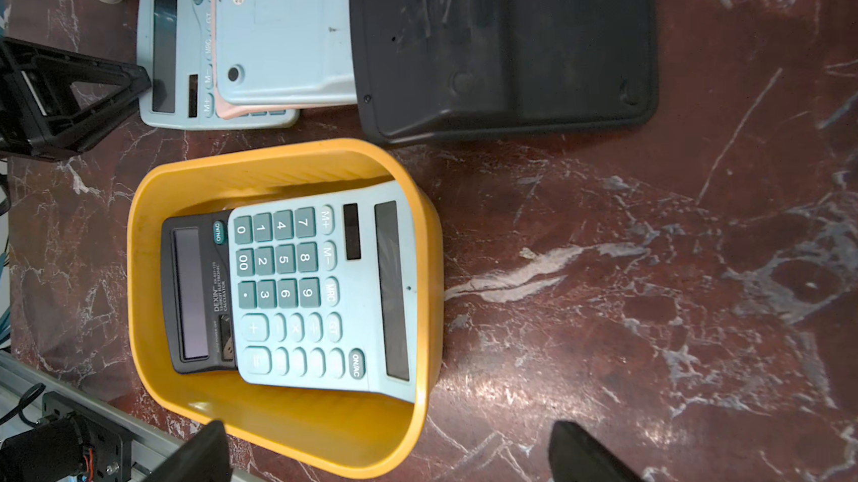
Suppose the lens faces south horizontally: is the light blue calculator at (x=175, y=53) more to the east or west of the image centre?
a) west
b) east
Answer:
b) east
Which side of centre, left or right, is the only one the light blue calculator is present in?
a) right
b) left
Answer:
b) left
